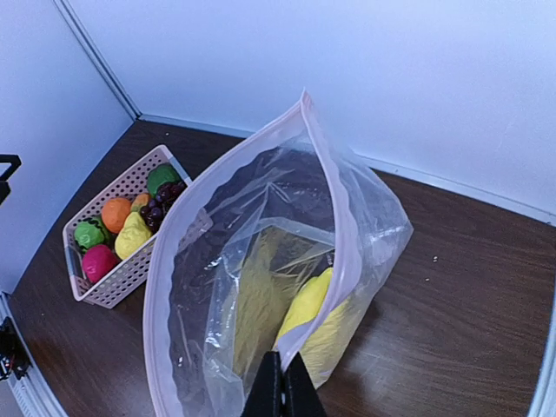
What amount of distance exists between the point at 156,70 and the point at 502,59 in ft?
2.307

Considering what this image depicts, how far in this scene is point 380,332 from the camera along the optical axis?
0.362 m

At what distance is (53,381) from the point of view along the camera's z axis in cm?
40.1

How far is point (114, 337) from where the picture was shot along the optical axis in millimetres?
437

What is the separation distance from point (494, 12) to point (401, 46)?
5.38 inches

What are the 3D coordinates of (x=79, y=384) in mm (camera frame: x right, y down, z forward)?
(-383, 336, 393)

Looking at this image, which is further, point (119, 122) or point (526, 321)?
point (119, 122)

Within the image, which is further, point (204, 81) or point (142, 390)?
point (204, 81)

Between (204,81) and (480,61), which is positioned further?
(204,81)

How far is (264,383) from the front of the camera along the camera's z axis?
0.233 feet

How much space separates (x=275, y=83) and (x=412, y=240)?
355 mm

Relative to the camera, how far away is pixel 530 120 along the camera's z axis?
295mm

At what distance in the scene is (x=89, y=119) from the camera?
2.396 ft

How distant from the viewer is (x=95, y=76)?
0.701 metres

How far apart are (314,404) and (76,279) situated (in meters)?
0.537

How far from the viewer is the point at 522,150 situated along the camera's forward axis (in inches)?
13.23

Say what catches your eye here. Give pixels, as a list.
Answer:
- zipper strip (335, 200)

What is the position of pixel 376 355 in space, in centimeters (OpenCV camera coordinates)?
(12.5, 19.8, 34.5)
